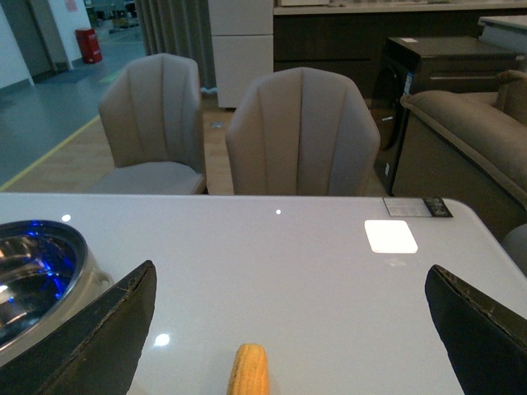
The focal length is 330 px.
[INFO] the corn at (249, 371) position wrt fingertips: left: 25 mm, down: 285 mm and forward: 149 mm
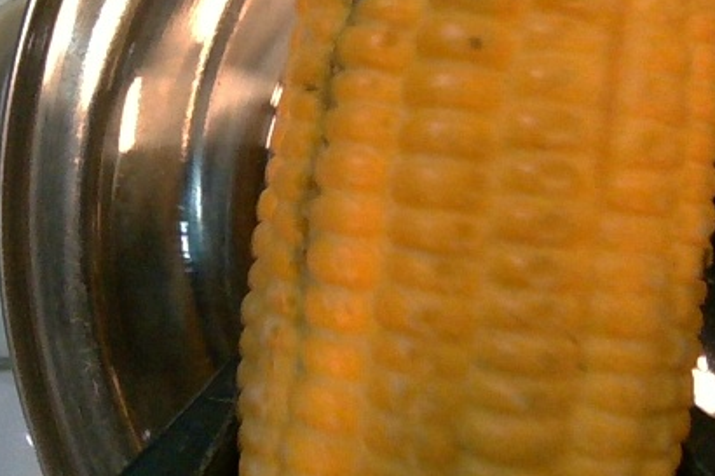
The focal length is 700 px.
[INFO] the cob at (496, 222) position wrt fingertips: right: 3 mm, up: 38 mm and back: 23 mm
